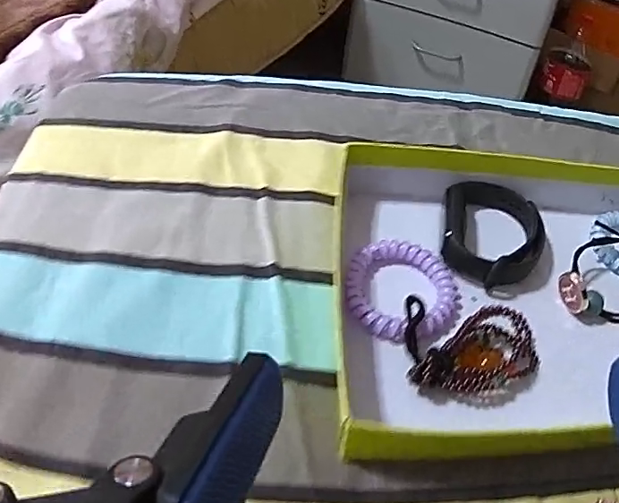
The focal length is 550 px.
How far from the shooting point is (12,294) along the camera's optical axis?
0.240 meters

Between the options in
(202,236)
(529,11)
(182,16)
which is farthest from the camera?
(529,11)

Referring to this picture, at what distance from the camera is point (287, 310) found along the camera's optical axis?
24.4 centimetres

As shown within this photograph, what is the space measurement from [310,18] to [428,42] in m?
0.248

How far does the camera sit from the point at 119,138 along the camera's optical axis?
0.317 meters

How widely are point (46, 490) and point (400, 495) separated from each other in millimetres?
138

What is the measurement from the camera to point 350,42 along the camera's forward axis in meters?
1.085

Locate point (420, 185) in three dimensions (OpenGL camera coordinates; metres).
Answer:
(0.059, 0.035, -0.286)

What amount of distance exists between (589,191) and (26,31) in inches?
21.61

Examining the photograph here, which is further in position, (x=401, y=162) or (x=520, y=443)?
(x=401, y=162)

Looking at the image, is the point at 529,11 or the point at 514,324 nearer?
the point at 514,324

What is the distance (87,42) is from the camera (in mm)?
498

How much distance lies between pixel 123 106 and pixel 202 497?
0.306m

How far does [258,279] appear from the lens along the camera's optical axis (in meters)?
0.255

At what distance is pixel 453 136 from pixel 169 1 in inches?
16.45

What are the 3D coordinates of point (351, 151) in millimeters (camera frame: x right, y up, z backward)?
(20, 50, -274)

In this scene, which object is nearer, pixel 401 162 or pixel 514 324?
pixel 514 324

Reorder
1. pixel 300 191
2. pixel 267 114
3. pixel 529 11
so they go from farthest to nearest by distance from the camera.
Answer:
pixel 529 11
pixel 267 114
pixel 300 191

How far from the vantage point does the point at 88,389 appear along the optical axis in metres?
0.213

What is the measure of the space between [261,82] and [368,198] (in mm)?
127

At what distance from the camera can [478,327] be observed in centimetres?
23.0

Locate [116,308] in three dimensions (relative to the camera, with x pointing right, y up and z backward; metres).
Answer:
(-0.089, -0.026, -0.241)

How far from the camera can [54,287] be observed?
0.802 ft
